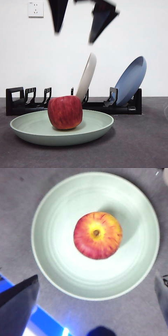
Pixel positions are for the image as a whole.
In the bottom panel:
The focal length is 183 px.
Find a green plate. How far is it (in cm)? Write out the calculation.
Pixel: (136, 258)
Edges: (31, 234), (159, 238)
Apparent span = sqrt((159 - 31)^2 + (238 - 234)^2) = 128 px
Real span: about 20.0 cm
Distance = focal length * real span / apparent span = 183 * 20.0 / 128 = 28.6 cm
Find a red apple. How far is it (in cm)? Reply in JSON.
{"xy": [98, 235], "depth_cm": 24.1}
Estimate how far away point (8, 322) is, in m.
0.090
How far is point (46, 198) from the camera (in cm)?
28.3
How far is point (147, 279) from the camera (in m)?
0.318
